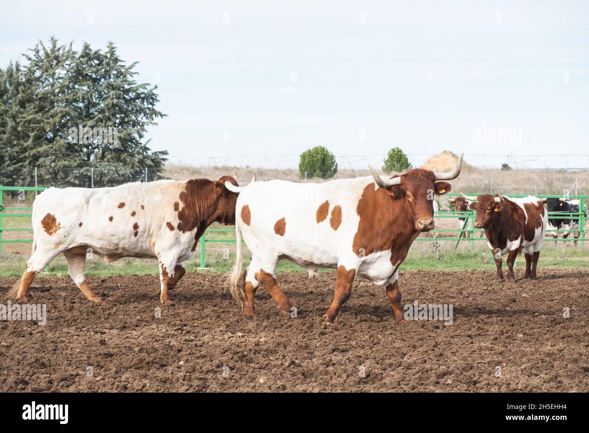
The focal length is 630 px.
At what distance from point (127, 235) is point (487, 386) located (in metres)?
5.33

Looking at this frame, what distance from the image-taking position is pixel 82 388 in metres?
4.82

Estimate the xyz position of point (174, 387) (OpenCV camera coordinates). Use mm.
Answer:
(-924, 1321, 4868)

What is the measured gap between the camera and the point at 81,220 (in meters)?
8.44

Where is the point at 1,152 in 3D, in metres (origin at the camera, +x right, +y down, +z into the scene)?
(-12.36, -2.72, 26.64)

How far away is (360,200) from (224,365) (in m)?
2.56

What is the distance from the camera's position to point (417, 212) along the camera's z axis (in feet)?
21.9

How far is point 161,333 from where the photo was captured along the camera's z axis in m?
6.78

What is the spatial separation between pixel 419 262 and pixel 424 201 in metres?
7.79

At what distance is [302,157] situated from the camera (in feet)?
130

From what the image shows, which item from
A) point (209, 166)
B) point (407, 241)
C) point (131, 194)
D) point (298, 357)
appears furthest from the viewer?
point (209, 166)

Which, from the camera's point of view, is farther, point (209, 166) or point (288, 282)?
point (209, 166)

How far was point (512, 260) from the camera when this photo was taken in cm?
1163

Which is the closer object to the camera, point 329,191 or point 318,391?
point 318,391

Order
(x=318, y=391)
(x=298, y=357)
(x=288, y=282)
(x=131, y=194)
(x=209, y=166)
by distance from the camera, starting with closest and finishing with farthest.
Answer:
(x=318, y=391) → (x=298, y=357) → (x=131, y=194) → (x=288, y=282) → (x=209, y=166)

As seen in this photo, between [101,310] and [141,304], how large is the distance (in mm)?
593

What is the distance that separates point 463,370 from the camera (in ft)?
17.4

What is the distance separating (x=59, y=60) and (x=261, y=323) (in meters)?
24.6

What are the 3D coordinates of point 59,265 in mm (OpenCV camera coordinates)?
(-4655, 970, 12508)

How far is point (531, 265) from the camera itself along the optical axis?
1208 centimetres

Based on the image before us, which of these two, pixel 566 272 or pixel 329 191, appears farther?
pixel 566 272

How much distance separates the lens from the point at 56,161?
2597 cm

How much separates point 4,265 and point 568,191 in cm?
2458
